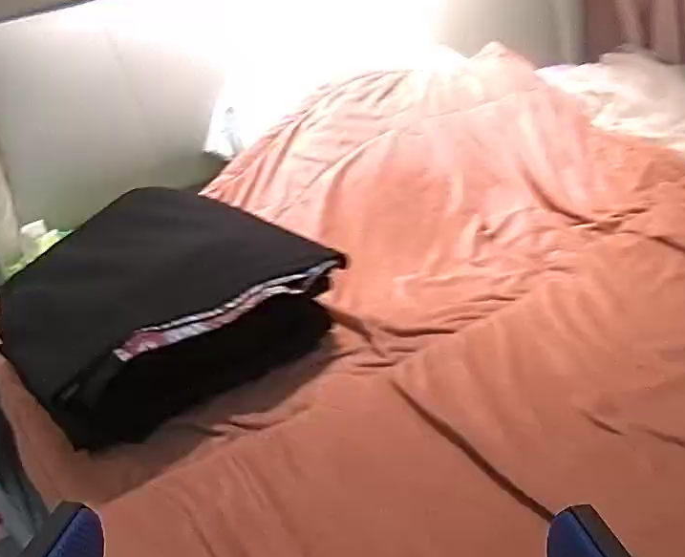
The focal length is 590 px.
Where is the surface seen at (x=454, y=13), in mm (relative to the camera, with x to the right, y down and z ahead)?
(243, -584, 1240)

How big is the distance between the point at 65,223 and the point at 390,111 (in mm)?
536

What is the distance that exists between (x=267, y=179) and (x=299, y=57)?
0.311 m

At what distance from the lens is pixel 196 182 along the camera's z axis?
101.4 cm

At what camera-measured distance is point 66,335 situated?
1.742ft

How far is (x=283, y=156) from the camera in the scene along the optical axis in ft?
2.959

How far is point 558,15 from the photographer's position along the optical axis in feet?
4.675

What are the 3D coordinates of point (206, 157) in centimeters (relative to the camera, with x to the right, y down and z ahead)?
(-22.8, -21.0, 101.6)

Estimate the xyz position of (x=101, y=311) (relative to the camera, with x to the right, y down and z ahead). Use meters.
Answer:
(-0.225, 0.028, 0.544)

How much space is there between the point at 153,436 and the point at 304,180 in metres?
0.463

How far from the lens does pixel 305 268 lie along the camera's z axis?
0.580 m

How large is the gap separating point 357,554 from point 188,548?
0.122m

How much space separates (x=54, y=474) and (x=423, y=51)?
1.069 meters

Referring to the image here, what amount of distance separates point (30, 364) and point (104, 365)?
95 millimetres

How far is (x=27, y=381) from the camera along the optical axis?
0.504 m

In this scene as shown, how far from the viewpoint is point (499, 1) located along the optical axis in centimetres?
130.6

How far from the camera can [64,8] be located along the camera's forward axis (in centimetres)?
84.9

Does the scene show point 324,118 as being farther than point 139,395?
Yes

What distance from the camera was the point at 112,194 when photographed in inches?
36.84
